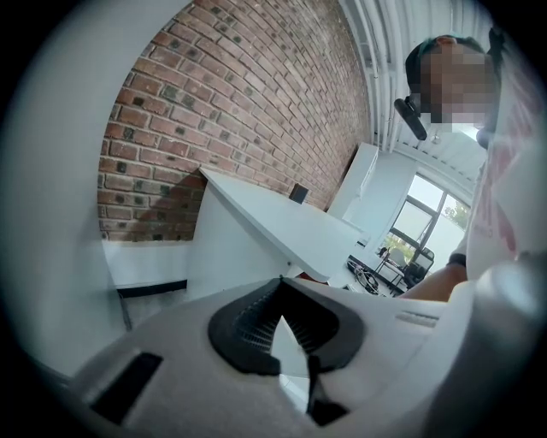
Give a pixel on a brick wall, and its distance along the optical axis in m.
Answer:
(214, 103), 0.388 m

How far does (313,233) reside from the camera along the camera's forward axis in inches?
14.42

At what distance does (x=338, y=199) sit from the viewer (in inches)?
68.86

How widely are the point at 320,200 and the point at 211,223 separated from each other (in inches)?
58.30

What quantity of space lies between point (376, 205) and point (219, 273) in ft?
10.169

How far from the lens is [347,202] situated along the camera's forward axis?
1.672 meters

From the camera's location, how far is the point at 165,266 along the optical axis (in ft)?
1.761

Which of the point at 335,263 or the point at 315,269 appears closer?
the point at 315,269

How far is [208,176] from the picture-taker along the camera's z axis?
1.355ft

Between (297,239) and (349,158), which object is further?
(349,158)

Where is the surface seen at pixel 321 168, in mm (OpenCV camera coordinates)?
(454, -497, 1233)

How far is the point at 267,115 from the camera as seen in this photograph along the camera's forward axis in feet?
1.875

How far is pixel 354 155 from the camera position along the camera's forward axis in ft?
5.753

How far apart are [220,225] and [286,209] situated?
0.856 ft

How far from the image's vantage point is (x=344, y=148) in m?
1.395

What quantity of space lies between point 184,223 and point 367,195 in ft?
10.326

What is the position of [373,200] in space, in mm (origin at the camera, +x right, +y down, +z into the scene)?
(2078, -349, 2414)

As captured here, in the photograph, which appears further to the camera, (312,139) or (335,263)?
(312,139)

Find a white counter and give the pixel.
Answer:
[282, 223]
